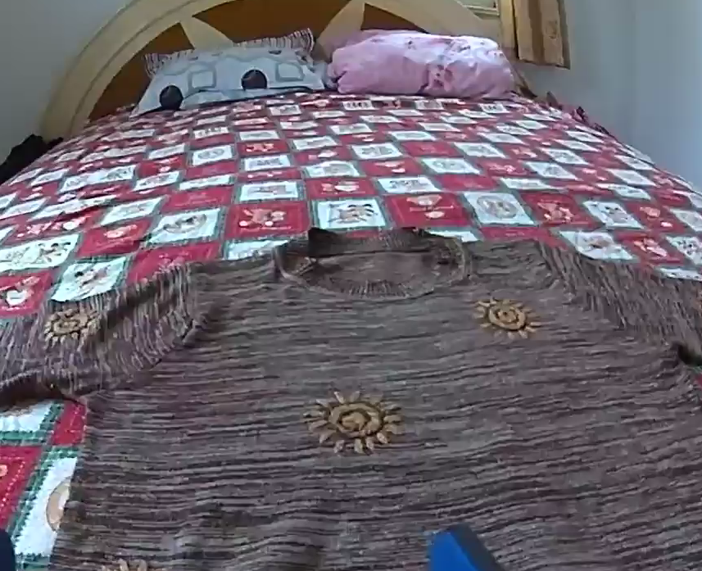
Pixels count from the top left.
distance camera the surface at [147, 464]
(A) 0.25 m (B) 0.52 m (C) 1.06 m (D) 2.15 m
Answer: A
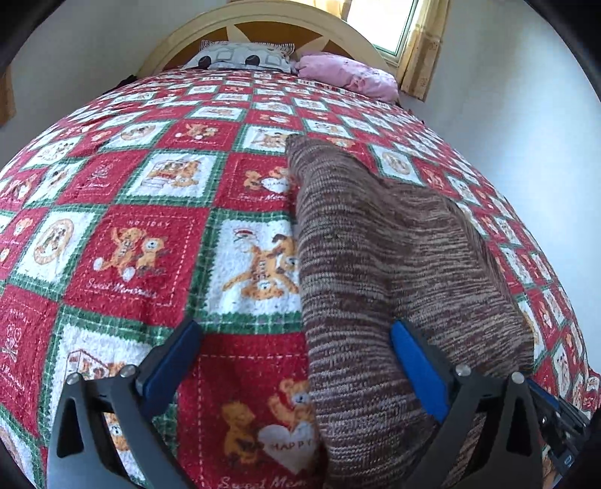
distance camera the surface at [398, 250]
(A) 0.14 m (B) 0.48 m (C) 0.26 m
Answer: A
